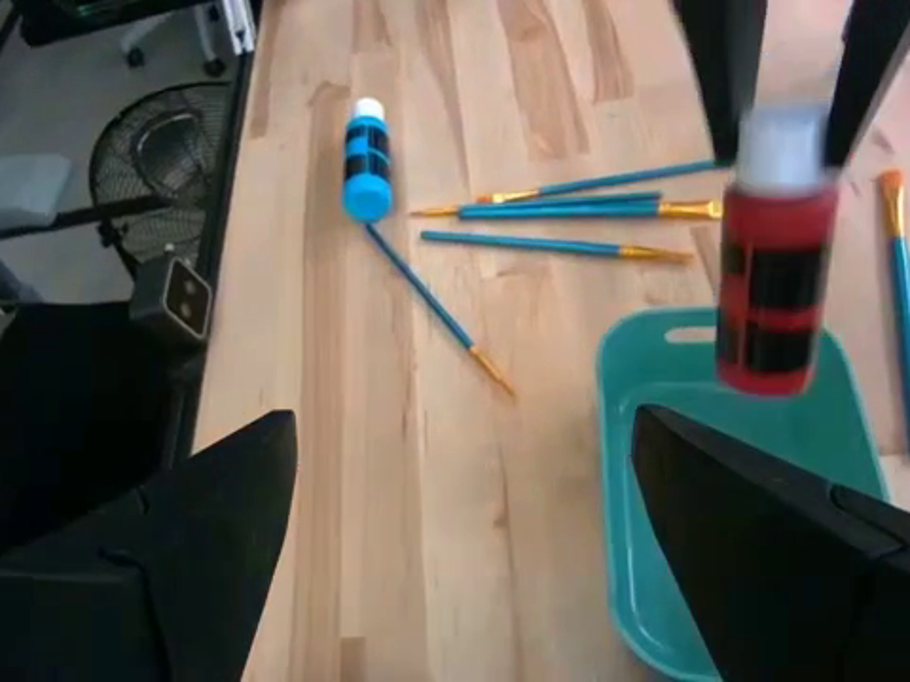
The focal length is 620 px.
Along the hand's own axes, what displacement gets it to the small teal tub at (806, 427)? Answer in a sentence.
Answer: You'd move 17.3 cm to the right, 8.8 cm down and 16.4 cm forward.
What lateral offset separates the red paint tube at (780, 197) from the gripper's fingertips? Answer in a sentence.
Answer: That's 9.8 cm to the right.
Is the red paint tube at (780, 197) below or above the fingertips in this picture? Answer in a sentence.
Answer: The red paint tube at (780, 197) appears above the fingertips in the picture.
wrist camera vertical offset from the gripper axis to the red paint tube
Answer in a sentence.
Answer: Nudge it 2.9 cm up.
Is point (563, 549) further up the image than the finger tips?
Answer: No.
